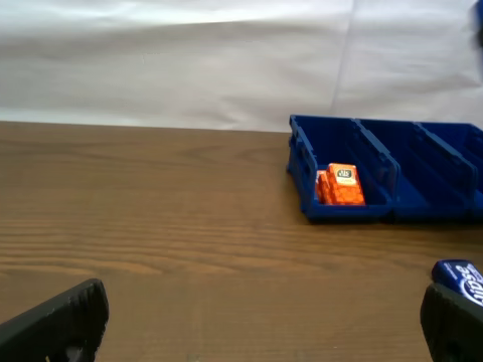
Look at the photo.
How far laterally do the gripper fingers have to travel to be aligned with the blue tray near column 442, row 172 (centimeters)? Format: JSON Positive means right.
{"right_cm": 22.4}
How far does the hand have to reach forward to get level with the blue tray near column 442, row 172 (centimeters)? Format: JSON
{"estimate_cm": 33.6}
